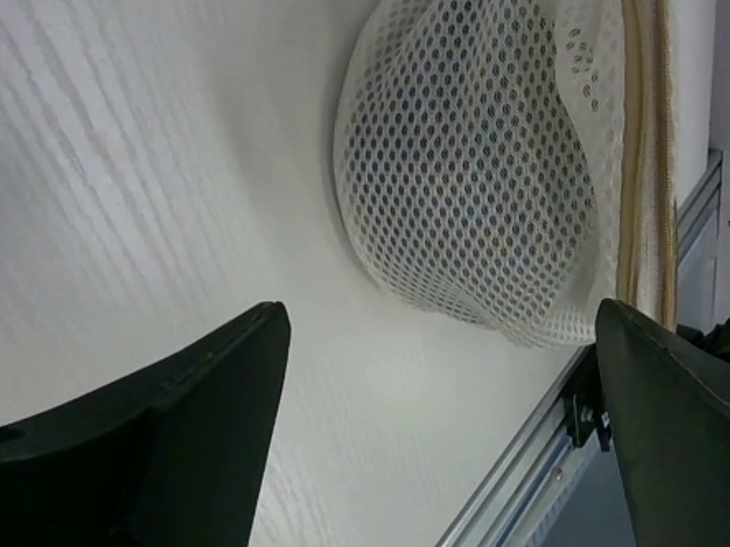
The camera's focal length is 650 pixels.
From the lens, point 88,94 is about 7.1 in away.
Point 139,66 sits 7.4 in from the camera.
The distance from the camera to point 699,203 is 27.1 in.
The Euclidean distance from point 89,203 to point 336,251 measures 4.1 in.
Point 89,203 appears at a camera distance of 7.4 in.
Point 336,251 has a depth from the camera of 10.6 in.
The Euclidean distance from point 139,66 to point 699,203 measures 26.3 in.
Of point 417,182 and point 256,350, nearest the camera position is point 256,350.
